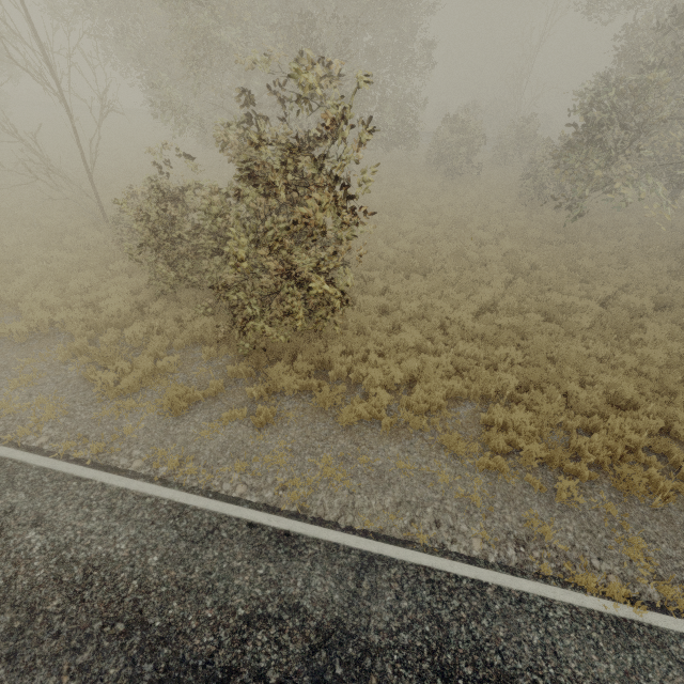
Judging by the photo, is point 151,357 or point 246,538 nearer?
point 246,538

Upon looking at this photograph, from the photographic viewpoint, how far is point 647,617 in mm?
4699

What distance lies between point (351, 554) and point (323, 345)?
16.1 feet

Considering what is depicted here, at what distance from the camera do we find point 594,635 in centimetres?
450

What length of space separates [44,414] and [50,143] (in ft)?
87.1

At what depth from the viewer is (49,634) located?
419 cm

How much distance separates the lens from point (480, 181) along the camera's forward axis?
20.8m

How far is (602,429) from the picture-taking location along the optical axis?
6.96m

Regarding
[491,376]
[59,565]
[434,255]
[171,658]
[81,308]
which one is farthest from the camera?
[434,255]

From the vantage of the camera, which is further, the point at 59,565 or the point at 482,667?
the point at 59,565

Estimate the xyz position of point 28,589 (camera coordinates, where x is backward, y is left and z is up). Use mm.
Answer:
(-4527, 4152, -3275)

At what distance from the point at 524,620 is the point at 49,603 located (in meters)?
6.24

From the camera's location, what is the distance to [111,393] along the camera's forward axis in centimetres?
724

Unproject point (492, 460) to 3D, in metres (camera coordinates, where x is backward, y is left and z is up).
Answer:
(-6.49, -2.85, -2.24)

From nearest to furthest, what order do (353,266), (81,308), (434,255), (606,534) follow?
1. (606,534)
2. (81,308)
3. (353,266)
4. (434,255)

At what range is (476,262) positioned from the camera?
12891 mm

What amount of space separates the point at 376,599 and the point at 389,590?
0.21m

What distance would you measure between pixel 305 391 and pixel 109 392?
415 cm

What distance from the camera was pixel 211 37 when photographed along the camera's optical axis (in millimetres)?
11852

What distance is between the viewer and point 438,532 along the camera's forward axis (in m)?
5.54

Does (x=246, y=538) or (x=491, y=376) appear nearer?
(x=246, y=538)

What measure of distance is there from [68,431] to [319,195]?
21.6 ft
